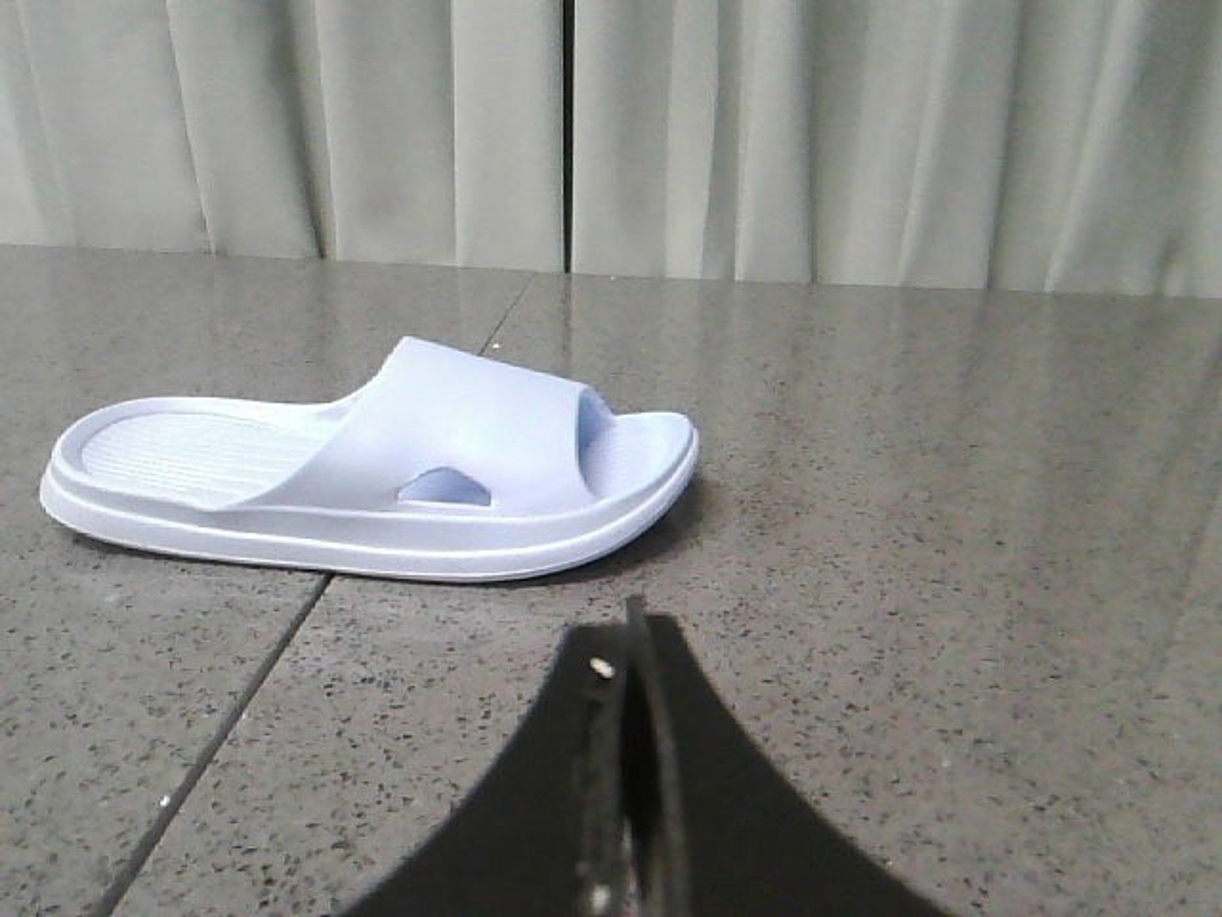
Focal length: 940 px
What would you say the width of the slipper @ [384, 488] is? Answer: 7.1 centimeters
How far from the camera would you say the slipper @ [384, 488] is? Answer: 31.1 centimeters
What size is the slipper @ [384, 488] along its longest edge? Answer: 23.1 centimeters
